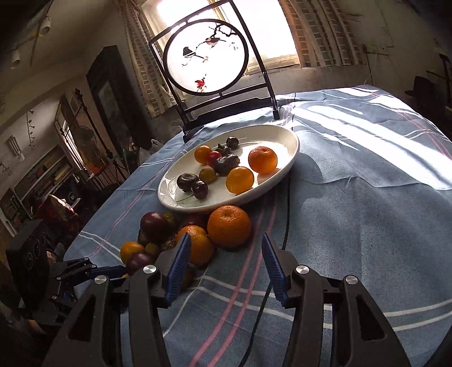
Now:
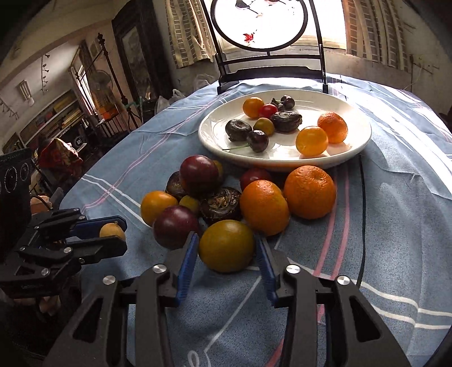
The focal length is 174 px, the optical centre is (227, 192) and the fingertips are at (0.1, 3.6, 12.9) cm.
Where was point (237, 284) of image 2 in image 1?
[179, 300]
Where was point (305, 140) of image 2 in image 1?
[232, 181]
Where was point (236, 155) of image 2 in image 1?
[180, 207]
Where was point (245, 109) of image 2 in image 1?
[196, 158]
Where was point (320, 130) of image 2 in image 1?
[245, 169]
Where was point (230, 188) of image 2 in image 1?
[177, 232]
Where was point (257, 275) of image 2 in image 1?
[189, 294]
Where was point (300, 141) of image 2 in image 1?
[228, 183]
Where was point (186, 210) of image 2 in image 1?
[146, 253]
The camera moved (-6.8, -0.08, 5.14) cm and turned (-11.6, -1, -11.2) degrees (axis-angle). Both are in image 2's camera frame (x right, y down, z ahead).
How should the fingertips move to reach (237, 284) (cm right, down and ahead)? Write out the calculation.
Match in image 1: (179, 300)
Lens distortion: too large to triangulate
Estimated depth ≈ 10.9 cm
Right of the camera ≈ 0.7 cm
Down from the camera ≈ 6.4 cm
From the fingertips = (right, down, depth) − fingertips = (0.7, 6.4, 10.9) − (0.1, 3.6, 12.9) = (0.6, 2.8, -2.0) cm
If I closed now, would that point be between the fingertips? no
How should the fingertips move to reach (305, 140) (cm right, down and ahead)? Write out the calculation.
Match in image 1: (232, 181)
Lens distortion: too large to triangulate
Estimated depth ≈ 17.0 cm
Right of the camera ≈ 8.6 cm
Down from the camera ≈ -5.7 cm
From the fingertips = (right, down, depth) − fingertips = (8.6, -5.7, 17.0) − (0.1, 3.6, 12.9) = (8.5, -9.3, 4.1) cm
If I closed now, would that point be between the fingertips? no
